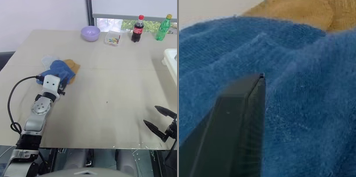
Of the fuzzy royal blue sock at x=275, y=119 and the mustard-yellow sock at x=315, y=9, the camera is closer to the fuzzy royal blue sock.
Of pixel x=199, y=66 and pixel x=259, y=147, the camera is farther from pixel x=199, y=66.
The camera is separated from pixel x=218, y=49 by 192mm.
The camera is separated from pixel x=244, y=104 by 82mm.
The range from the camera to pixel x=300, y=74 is 130mm.
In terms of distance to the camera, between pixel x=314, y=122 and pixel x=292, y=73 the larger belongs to pixel x=292, y=73.
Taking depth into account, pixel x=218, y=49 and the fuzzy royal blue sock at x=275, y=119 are 82mm apart.
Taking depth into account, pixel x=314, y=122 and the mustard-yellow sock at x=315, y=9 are 105mm apart.
